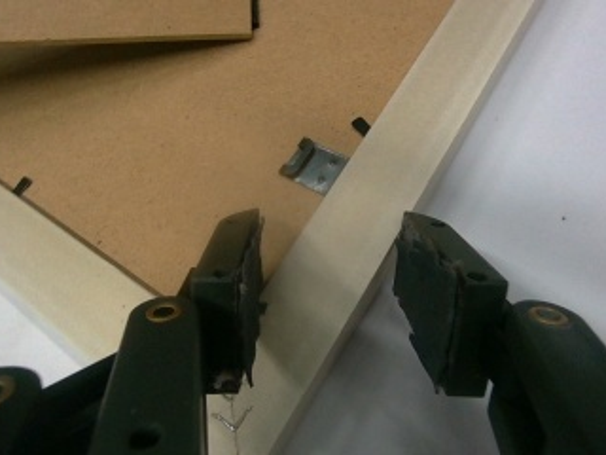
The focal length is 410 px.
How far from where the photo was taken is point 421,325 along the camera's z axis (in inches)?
3.33

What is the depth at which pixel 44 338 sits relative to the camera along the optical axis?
4.79 inches

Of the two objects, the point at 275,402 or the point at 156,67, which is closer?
the point at 275,402

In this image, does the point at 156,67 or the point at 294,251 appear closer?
the point at 294,251

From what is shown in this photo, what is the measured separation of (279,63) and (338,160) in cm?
6.0

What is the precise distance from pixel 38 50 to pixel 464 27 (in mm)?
194

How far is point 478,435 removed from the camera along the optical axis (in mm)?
102

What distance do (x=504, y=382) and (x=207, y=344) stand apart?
0.051 metres

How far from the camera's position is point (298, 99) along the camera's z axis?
0.478ft

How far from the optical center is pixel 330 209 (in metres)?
0.111

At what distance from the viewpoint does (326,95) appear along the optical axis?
14.2 centimetres

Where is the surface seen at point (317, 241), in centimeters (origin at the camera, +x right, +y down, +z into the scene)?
(0.4, 0.4, 10.7)

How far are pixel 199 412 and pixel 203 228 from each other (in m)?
0.082

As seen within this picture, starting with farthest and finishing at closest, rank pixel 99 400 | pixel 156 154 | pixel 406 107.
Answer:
pixel 156 154, pixel 406 107, pixel 99 400

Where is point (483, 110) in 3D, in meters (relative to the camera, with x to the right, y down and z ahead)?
(0.060, -0.039, 0.138)

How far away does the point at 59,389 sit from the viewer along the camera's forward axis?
61 millimetres

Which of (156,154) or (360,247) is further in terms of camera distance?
(156,154)

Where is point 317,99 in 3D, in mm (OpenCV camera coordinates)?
(5, -44, 143)

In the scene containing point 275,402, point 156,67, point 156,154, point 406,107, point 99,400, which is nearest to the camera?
point 99,400

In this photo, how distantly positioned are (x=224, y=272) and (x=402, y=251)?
0.042 metres

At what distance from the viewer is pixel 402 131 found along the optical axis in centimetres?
11.9

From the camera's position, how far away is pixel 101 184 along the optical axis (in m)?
0.152

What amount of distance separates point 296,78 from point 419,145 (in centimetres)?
6.1
